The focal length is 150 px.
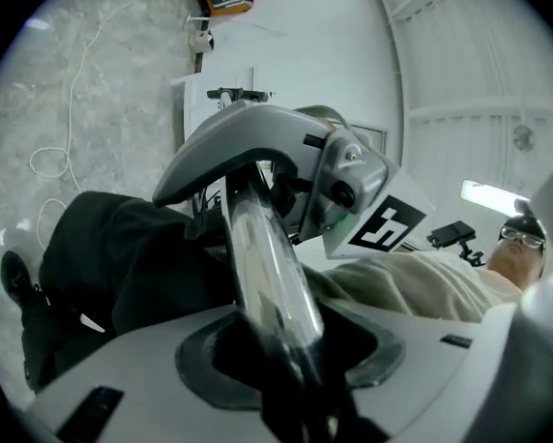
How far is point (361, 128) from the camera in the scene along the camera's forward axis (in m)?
1.625

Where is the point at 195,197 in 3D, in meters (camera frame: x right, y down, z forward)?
(-0.842, -0.253, 1.430)

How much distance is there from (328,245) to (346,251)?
0.057 ft

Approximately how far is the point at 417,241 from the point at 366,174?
8.185ft

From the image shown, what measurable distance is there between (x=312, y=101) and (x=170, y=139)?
1.514 metres

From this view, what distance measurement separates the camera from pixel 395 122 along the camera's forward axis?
4.831ft

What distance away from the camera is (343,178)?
89 millimetres

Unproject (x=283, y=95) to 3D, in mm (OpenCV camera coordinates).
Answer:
(59, -1409, 1354)

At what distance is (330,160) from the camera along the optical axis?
0.299 ft

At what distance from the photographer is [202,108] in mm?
973

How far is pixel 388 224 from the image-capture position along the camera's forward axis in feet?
0.333

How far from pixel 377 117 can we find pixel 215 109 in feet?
6.319

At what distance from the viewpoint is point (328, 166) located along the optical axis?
0.094 metres

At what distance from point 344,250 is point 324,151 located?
0.081 m

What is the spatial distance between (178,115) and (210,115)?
17.88 inches

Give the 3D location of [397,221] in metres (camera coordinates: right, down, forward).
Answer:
(0.100, -0.002, 0.099)

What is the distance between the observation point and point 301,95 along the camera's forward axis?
4.459 feet

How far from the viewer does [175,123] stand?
1.088 meters

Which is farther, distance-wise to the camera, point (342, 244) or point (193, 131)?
point (193, 131)
